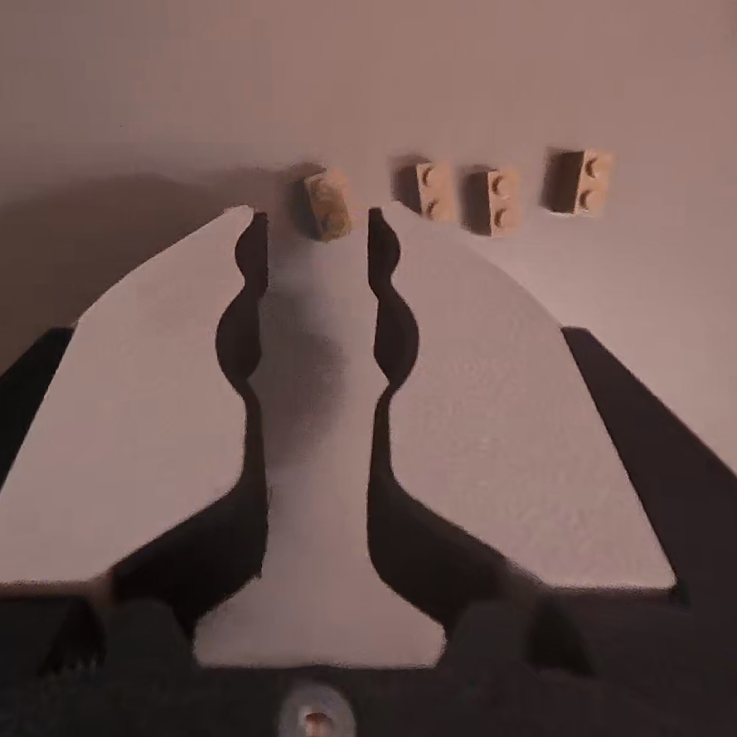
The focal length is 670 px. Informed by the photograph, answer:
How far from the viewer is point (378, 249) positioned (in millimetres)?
118

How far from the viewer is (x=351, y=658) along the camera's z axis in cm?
19.6

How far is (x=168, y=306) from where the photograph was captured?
3.78 inches

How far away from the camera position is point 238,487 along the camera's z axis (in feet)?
0.243

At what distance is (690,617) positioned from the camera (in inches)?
2.66

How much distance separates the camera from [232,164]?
6.02 inches

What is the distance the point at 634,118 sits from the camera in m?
0.174
